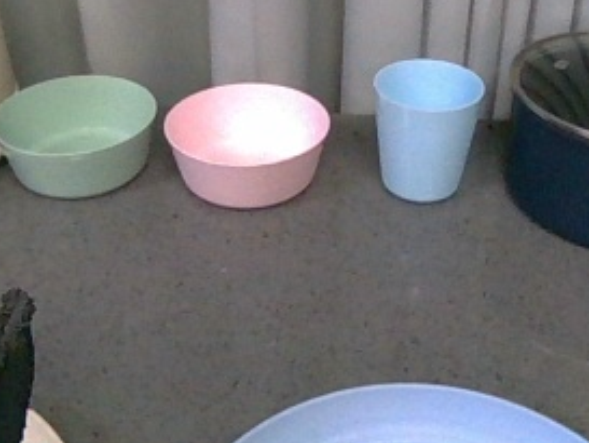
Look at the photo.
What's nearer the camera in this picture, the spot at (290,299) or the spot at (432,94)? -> spot at (290,299)
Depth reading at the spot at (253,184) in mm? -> 589
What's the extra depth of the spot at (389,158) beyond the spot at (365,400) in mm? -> 178
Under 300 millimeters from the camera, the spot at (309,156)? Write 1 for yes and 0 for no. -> 0
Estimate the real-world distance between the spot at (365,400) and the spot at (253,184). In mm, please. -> 207
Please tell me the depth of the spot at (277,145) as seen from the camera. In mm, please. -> 658
